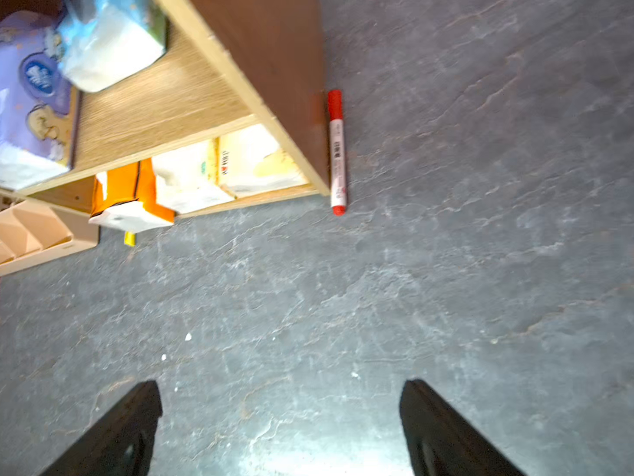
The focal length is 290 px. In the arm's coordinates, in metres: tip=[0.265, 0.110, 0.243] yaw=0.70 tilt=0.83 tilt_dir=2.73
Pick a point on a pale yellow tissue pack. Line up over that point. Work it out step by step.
Pale yellow tissue pack: pixel (259, 168)
Where the gripper would land: (376, 344)
Gap right in the picture ≈ -0.101 m
Gap up in the picture ≈ 0.172 m
Picture right, in the arm's axes = (cos(yaw), sin(yaw)) = (cos(0.70), sin(0.70)) = (0.765, 0.644)
Picture up, in the arm's axes = (-sin(yaw), cos(yaw)) = (-0.644, 0.765)
Move = gap right × picture right + gap up × picture up = -0.101 × (0.765, 0.644) + 0.172 × (-0.644, 0.765) = (-0.188, 0.067) m
Goal = tip + move = (0.265, 0.110) + (-0.188, 0.067) = (0.077, 0.177) m
Length of the move = √((-0.188)² + 0.067²) = 0.200 m
Lined up to begin with (within 0.02 m)? 0.200 ≥ 0.02, so no
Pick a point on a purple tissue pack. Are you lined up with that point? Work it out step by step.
Purple tissue pack: pixel (9, 137)
Where the gripper would land: (376, 344)
Gap right in the picture ≈ -0.248 m
Gap up in the picture ≈ 0.155 m
Picture right, in the arm's axes = (cos(yaw), sin(yaw)) = (cos(0.70), sin(0.70)) = (0.765, 0.644)
Picture up, in the arm's axes = (-sin(yaw), cos(yaw)) = (-0.644, 0.765)
Move = gap right × picture right + gap up × picture up = -0.248 × (0.765, 0.644) + 0.155 × (-0.644, 0.765) = (-0.290, -0.041) m
Goal = tip + move = (0.265, 0.110) + (-0.290, -0.041) = (-0.025, 0.069) m
Length of the move = √((-0.290)² + (-0.041)²) = 0.293 m
Lined up (within 0.02 m)? 0.293 ≥ 0.02, so no
